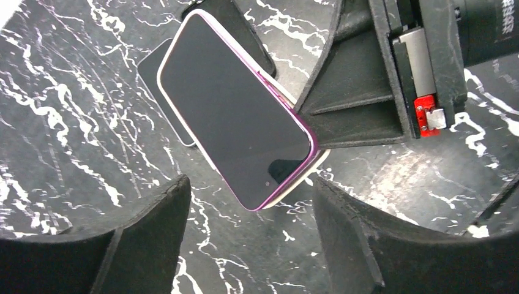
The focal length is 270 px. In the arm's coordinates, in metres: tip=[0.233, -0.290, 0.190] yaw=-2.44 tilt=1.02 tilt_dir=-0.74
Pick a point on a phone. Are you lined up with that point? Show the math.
Phone: pixel (253, 138)
Where the gripper would land if lowered straight down: (260, 181)
Offset right in the picture ≈ -0.003 m
Offset up in the picture ≈ 0.029 m
Picture right, in the arm's axes = (cos(yaw), sin(yaw)) = (cos(-2.44), sin(-2.44)) = (-0.764, -0.645)
Picture up, in the arm's axes = (-sin(yaw), cos(yaw)) = (0.645, -0.764)
Move = offset right * picture right + offset up * picture up = -0.003 * (-0.764, -0.645) + 0.029 * (0.645, -0.764) = (0.021, -0.020) m
New position = tip + move = (0.233, -0.290) + (0.021, -0.020) = (0.254, -0.310) m
Distance to move = sqrt(0.021^2 + (-0.020)^2) = 0.029 m
Lined up (within 0.02 m)? 0.029 >= 0.02, so no
